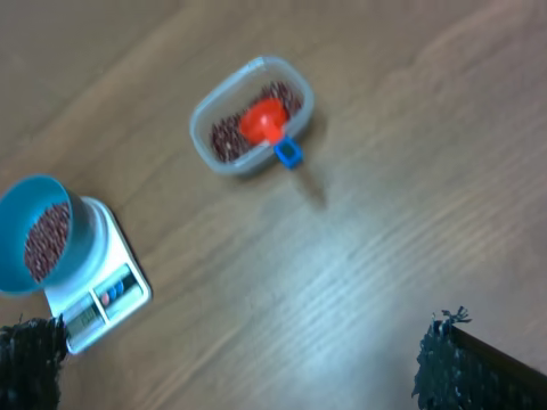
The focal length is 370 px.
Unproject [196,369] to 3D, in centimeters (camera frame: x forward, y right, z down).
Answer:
(47.0, -10.0, 21.2)

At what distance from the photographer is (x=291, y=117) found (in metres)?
0.49

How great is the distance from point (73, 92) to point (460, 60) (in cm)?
64.6

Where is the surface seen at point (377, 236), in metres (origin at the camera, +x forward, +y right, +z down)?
(0.455, 0.124, 0.038)

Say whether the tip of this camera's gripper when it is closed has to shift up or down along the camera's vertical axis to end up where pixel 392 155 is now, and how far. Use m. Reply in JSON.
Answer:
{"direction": "up", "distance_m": 0.097}

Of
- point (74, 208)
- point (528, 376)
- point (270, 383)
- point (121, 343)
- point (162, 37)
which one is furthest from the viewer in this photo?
point (162, 37)

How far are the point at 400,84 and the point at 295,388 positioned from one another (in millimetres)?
405

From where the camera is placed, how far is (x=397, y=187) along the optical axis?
18.31 inches

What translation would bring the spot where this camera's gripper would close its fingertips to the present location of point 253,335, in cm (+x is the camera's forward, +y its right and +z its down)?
(36.7, -1.8, 12.9)

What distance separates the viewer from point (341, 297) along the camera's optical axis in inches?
17.57

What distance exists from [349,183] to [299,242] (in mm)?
98

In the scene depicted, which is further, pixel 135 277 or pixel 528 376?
pixel 135 277

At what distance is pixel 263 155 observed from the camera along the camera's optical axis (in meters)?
0.46

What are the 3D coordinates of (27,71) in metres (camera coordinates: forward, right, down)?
(0.598, -0.421, -0.230)

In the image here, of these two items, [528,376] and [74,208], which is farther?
[74,208]

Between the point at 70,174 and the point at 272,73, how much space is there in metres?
0.40

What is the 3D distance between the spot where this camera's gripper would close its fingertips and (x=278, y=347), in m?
0.38

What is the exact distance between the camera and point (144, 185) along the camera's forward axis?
1.879 ft

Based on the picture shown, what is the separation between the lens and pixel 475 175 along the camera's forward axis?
0.44 metres

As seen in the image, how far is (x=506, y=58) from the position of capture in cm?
47.1

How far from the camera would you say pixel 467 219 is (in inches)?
17.02

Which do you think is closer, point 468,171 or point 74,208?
point 468,171

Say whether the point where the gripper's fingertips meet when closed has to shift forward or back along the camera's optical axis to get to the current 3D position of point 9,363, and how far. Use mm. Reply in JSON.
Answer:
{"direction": "back", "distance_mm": 25}

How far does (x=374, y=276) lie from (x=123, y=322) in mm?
352

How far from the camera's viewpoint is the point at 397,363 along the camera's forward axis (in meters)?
0.41

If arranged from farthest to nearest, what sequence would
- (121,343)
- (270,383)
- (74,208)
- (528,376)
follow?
1. (121,343)
2. (74,208)
3. (270,383)
4. (528,376)

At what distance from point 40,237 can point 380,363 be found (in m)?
0.50
